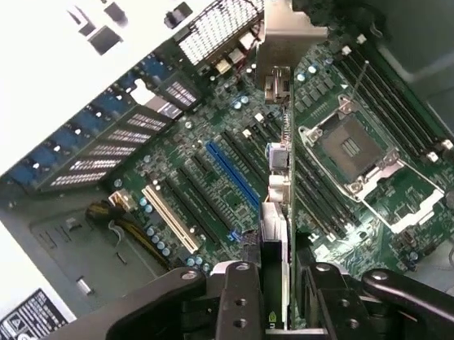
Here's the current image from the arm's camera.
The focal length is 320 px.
> The square metal processor socket near (x=350, y=146): how wide?
47 millimeters.
> Give me the depth of the square metal processor socket near (x=350, y=146).
346 millimeters.
